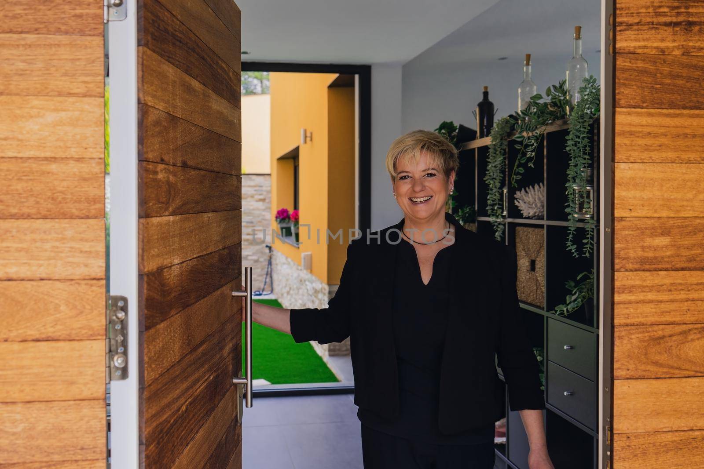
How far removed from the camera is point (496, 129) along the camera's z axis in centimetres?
337

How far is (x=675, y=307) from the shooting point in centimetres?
133

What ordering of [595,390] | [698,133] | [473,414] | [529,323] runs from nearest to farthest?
[698,133] < [473,414] < [595,390] < [529,323]

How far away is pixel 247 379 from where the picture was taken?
1.78 metres

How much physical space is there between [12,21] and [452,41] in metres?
4.90

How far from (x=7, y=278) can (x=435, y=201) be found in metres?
1.18

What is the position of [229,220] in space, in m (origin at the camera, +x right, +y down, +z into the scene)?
(-0.34, -0.04, 1.80)

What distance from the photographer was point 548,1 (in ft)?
14.4

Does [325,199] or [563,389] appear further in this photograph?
[325,199]

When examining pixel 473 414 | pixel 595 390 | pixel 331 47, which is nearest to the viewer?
pixel 473 414

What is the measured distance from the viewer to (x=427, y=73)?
6504 millimetres

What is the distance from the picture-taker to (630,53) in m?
1.29

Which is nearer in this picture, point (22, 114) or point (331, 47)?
point (22, 114)

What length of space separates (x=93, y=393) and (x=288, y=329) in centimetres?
86

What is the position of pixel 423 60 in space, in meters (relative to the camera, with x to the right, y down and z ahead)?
(0.69, -1.69, 6.34)

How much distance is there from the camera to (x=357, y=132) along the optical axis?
486cm

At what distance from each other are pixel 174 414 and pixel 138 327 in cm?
27

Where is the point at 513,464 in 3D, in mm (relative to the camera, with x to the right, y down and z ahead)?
(808, 1152, 3268)

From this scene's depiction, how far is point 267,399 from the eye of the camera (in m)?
4.88

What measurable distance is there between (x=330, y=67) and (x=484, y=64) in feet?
7.59

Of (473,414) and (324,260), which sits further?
(324,260)

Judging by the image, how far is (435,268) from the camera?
190 centimetres

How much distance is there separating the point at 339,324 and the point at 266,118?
12583 millimetres
